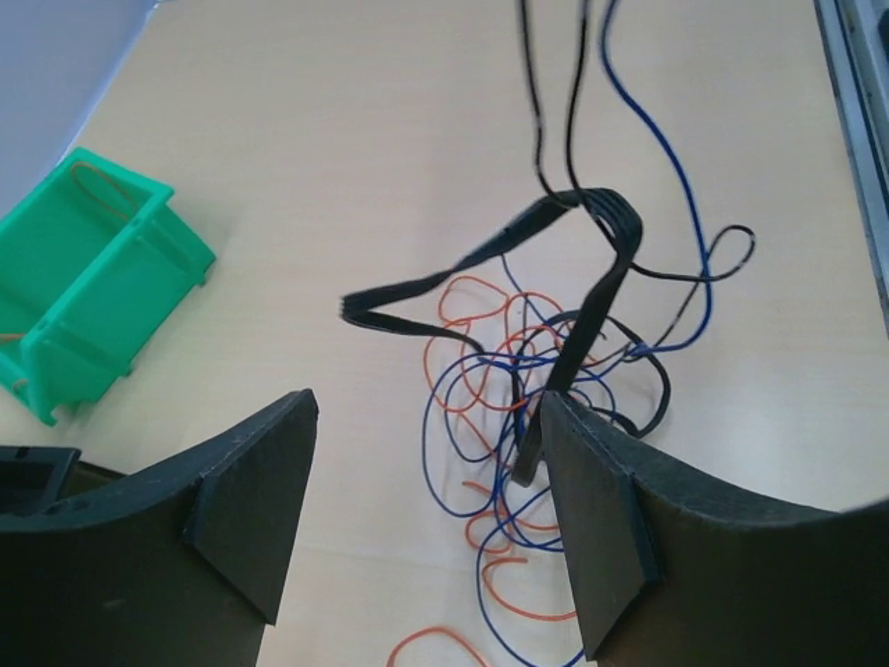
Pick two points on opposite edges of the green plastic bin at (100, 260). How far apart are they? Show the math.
Real span ≈ 13.4 cm
Opposite edges: (8, 216), (147, 340)
Span in pixels = sqrt((147 - 8)^2 + (340 - 216)^2) = 186 px
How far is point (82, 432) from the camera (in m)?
0.396
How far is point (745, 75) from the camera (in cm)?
41.7
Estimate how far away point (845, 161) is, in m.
0.364
